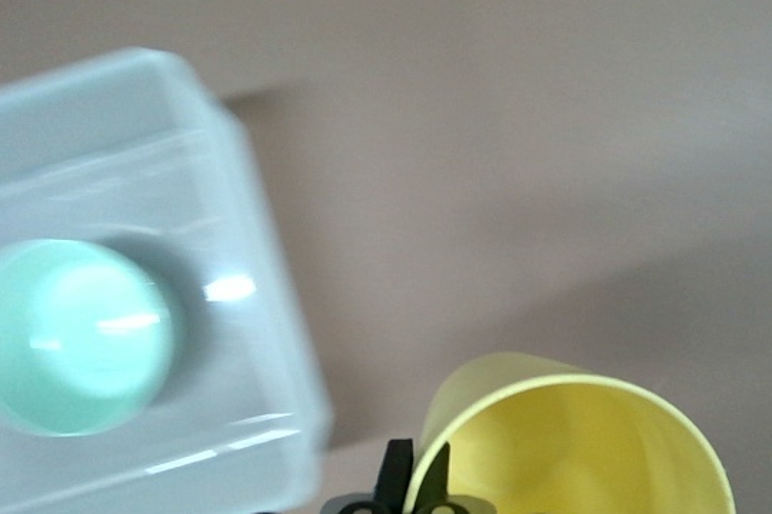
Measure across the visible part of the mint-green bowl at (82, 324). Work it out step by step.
Physical span: about 12.4 cm
Opposite edges: (82, 242), (82, 433)
Span in the image = 433 - 242 = 191 px
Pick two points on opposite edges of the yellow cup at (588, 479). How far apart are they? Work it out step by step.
Physical span: about 7.8 cm
Opposite edges: (412, 478), (727, 481)
Span in the image = sqrt((727 - 412)^2 + (481 - 478)^2) = 315 px
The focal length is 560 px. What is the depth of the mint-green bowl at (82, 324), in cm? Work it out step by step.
Distance = focal length * physical span / span in the image = 560 * 12.4 / 191 = 36.4 cm
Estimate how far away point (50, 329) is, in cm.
37.1
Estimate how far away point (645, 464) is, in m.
0.175
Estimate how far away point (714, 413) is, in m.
0.386
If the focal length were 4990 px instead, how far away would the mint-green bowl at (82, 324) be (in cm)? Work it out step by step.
Distance = focal length * physical span / span in the image = 4990 * 12.4 / 191 = 324.0 cm
